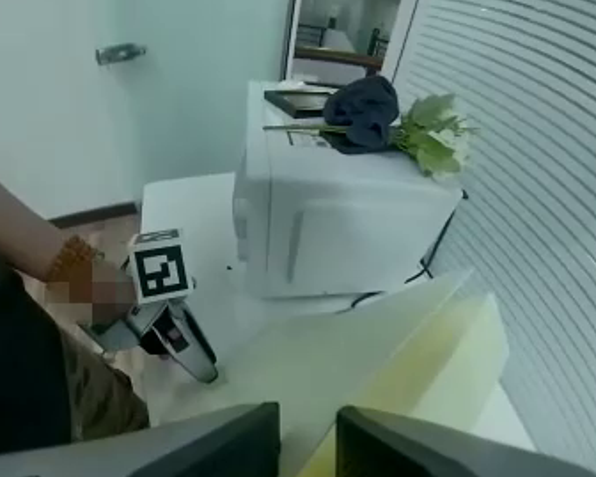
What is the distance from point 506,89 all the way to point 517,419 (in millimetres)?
609

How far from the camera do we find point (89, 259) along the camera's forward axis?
25.9 centimetres

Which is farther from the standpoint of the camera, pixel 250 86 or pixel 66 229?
pixel 66 229

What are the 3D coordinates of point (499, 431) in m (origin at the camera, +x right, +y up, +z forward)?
(0.363, -0.336, 0.331)

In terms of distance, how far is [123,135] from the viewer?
1290 mm

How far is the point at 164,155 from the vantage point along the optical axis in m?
1.440

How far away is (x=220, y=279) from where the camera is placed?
49.8cm

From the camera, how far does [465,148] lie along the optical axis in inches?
12.00

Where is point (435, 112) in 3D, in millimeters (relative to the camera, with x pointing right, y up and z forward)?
(199, 191, 359)

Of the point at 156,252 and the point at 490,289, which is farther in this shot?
the point at 490,289

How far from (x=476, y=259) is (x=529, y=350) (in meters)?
0.204

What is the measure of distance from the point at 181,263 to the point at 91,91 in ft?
4.590

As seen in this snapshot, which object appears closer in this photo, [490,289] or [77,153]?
[490,289]

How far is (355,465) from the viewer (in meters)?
0.078

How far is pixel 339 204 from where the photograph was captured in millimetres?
338

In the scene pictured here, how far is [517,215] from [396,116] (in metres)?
0.277

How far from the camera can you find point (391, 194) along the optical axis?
13.27 inches

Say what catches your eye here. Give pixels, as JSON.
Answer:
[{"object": "board", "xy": [426, 353]}]
